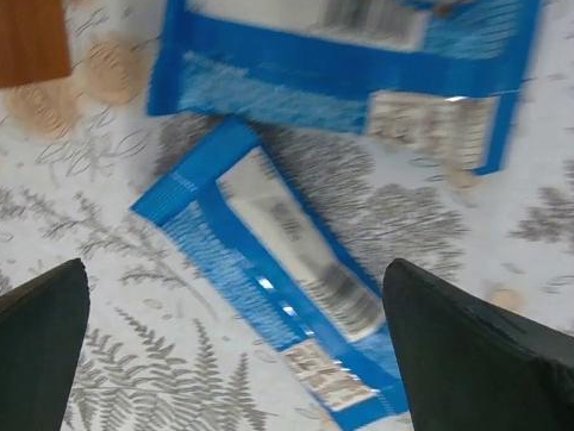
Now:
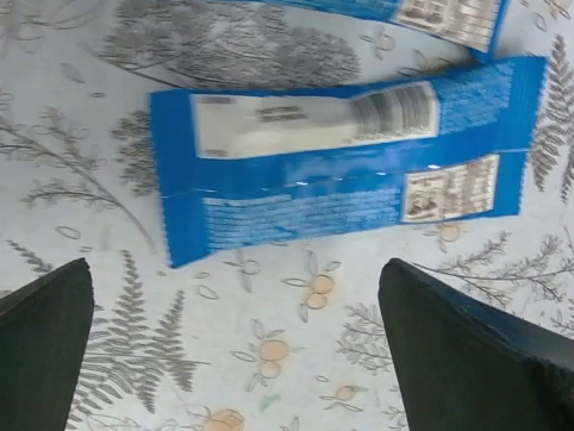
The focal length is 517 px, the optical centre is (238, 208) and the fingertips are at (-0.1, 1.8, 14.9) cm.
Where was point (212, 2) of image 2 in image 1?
[223, 120]
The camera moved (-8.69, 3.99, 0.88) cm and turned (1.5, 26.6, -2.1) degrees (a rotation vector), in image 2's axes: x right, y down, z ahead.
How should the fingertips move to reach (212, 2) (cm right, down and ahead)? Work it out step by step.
Match in image 1: (223, 120)
Lens distortion: small
With the camera's turn undone = (223, 120) rotated by (-1.5, -26.6, 2.1) degrees = (-35, 118)
Shift in x = -35 - 212 = -247 px
Pixels from centre = -35 - 238 = -273 px
Depth = (focal length * move right - pixels from centre * move ahead) / shift = (517 * (-8.69) - (-273) * 0.88) / (-247) = (-4492.73 - (-240.24)) / (-247) = -4252.49 / (-247) = 17.2 cm
Right of the camera = (x - centre x) * depth / focal length = (212 - 238) * 17.2 / 517 = -0.9 cm
Down from the camera = (y - centre y) * depth / focal length = (2 - 208) * 17.2 / 517 = -6.9 cm
From the fingertips = (right, down, depth) - fingertips = (-0.9, -6.9, 17.2) - (-0.1, 1.8, 14.9) = (-0.8, -8.7, 2.3) cm
Is that point where the fingertips would close? no
